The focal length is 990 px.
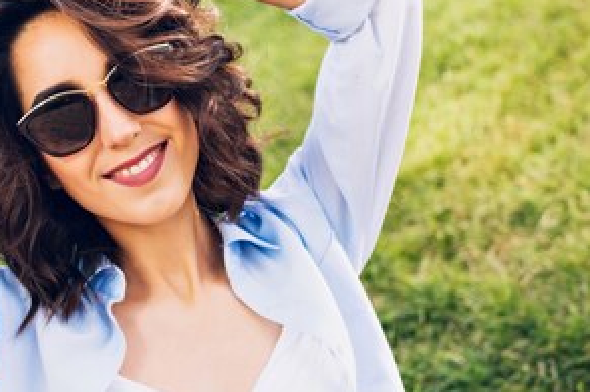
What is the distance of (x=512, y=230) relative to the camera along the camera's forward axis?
3059 mm

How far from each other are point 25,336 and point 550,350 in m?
1.51

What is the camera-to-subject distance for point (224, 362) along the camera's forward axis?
1549 mm

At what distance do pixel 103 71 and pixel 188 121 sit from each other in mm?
171

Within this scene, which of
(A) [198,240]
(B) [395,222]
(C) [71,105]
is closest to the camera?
(C) [71,105]

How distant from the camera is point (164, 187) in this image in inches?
59.7

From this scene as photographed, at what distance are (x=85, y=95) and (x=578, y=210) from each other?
1.95 metres

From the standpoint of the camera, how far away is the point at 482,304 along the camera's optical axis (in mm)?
2816

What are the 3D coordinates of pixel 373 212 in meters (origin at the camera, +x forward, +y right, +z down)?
(1.74, 0.13, 0.03)

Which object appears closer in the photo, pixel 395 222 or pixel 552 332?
pixel 552 332

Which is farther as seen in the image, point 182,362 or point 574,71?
point 574,71

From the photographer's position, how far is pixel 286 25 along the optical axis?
5.11m

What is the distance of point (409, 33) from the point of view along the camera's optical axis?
5.45ft

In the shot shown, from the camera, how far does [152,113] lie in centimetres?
151

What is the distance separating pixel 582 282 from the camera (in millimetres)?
2750

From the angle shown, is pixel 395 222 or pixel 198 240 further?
pixel 395 222

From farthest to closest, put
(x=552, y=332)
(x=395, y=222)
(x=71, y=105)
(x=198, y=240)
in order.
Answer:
(x=395, y=222), (x=552, y=332), (x=198, y=240), (x=71, y=105)

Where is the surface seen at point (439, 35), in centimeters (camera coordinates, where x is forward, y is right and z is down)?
(431, 62, -69)

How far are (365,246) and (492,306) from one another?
1.09 meters

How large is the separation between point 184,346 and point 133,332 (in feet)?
0.30

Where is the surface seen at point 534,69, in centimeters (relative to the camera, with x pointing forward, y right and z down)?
(382, 90, -48)

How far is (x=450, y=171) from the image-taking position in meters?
3.40

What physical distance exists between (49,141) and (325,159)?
1.60 feet
